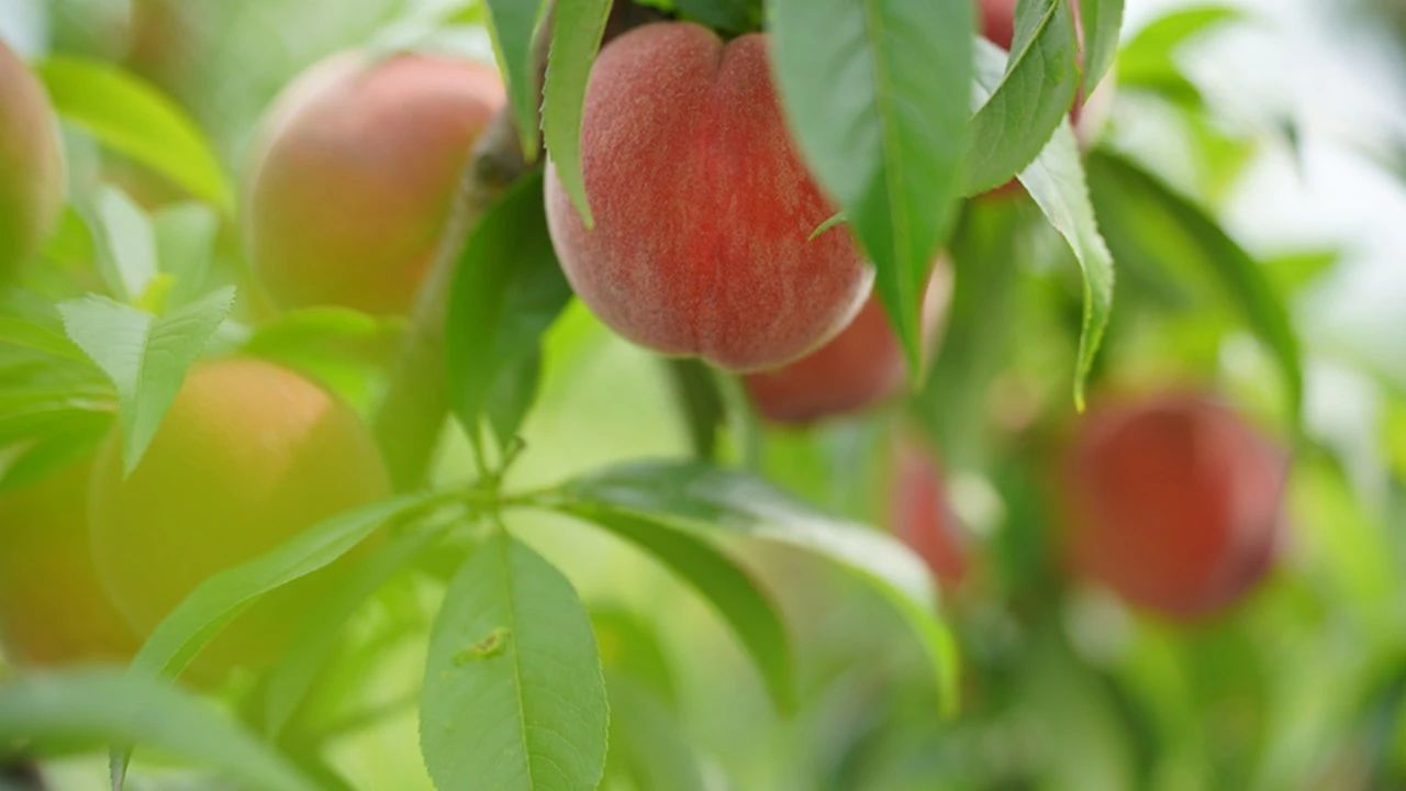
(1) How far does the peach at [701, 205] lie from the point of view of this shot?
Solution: approx. 16.0 in
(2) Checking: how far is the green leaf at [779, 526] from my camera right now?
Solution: approx. 18.2 in
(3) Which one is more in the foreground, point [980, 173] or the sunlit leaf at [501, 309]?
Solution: point [980, 173]
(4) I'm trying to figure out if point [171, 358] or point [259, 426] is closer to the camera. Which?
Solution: point [171, 358]
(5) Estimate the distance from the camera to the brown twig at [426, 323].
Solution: approx. 19.1 in
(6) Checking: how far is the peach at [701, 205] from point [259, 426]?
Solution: approx. 4.4 in
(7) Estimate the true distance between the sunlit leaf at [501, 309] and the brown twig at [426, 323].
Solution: approx. 0.9 in
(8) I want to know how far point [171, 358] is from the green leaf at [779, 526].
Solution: approx. 5.6 in
